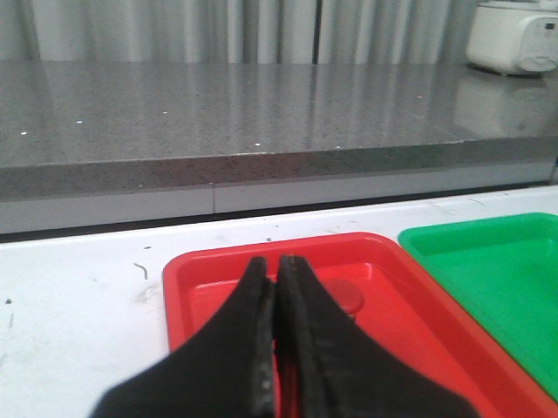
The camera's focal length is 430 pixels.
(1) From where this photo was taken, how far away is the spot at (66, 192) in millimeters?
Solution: 503mm
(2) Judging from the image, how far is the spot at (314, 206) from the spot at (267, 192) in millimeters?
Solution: 80mm
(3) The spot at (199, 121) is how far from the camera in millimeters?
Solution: 661mm
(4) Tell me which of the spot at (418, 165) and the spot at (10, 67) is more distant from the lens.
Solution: The spot at (10, 67)
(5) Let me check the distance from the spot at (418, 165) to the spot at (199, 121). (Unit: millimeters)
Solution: 338mm
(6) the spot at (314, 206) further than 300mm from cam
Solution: Yes
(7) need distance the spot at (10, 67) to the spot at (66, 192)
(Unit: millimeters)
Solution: 592mm
